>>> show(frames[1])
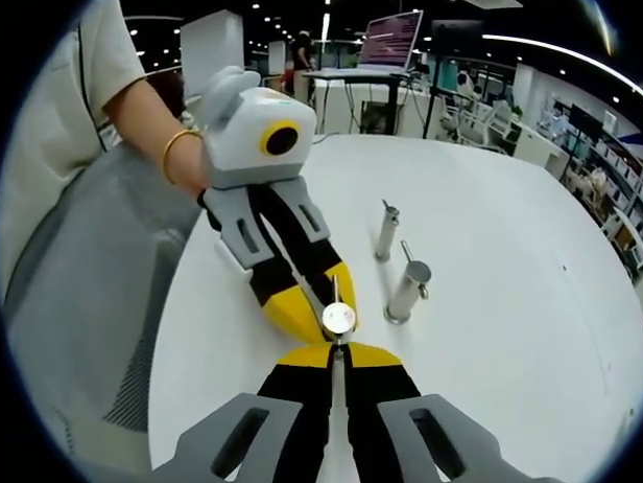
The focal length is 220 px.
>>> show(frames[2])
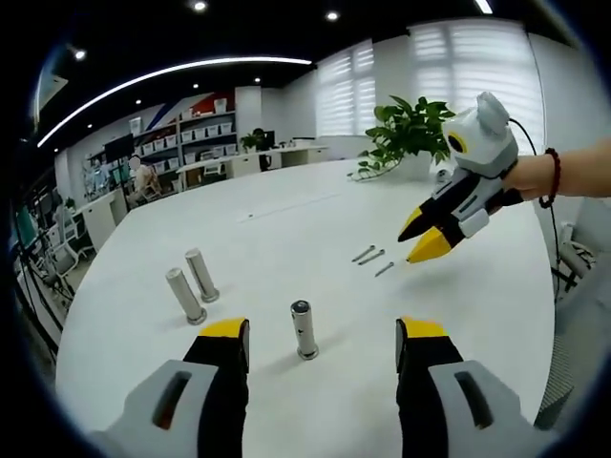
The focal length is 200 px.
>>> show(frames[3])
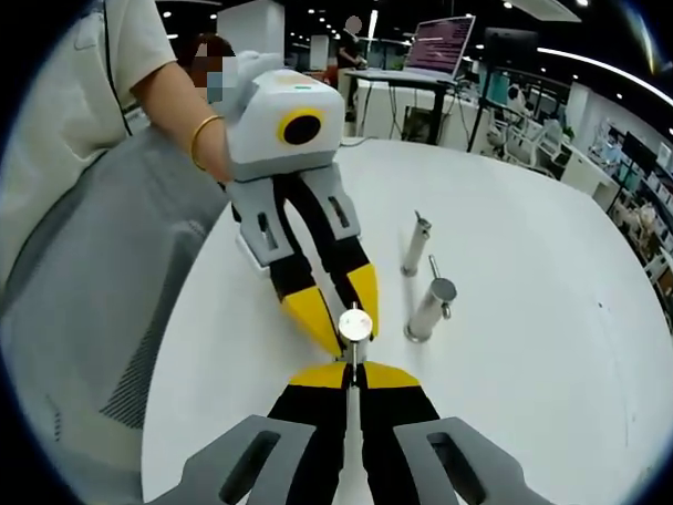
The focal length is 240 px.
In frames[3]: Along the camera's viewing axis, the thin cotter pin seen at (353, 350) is 12 cm out.
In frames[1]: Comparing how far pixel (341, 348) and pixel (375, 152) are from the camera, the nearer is pixel (341, 348).
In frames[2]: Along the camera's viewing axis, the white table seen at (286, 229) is 38 cm out.
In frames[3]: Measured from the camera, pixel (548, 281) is 22 cm away.
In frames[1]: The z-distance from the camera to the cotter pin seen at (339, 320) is 12 cm.
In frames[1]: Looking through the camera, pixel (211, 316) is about 18 cm away.
